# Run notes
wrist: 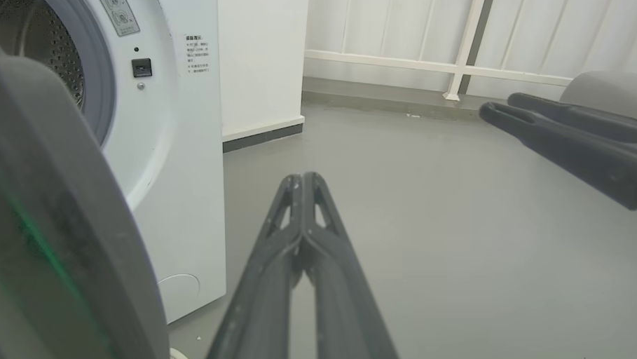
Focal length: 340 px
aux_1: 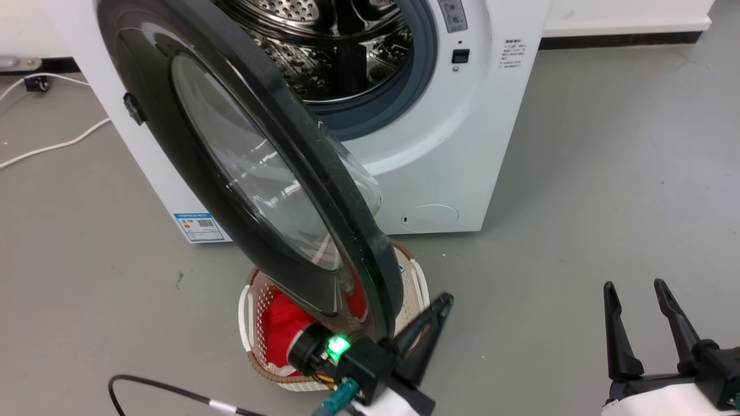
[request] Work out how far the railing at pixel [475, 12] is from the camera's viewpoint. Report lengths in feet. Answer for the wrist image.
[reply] 5.5 ft
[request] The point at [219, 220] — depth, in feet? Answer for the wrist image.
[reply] 1.9 ft
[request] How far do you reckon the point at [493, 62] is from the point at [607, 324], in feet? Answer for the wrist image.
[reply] 4.8 ft
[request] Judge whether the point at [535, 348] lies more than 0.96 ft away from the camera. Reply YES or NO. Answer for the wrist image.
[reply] YES
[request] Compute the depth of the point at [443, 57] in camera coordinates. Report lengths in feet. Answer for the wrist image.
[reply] 6.0 ft
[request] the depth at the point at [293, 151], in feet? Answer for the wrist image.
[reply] 4.3 ft
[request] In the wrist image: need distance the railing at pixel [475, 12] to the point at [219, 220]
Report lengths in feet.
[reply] 5.5 ft
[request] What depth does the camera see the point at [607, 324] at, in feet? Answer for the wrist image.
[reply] 2.5 ft
